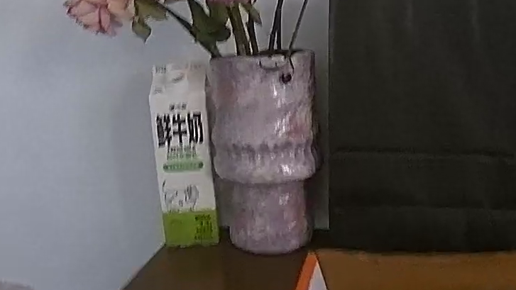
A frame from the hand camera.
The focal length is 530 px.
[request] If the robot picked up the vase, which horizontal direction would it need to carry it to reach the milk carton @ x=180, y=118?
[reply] left
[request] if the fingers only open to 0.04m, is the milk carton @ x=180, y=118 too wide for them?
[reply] yes
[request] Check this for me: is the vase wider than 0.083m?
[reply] yes
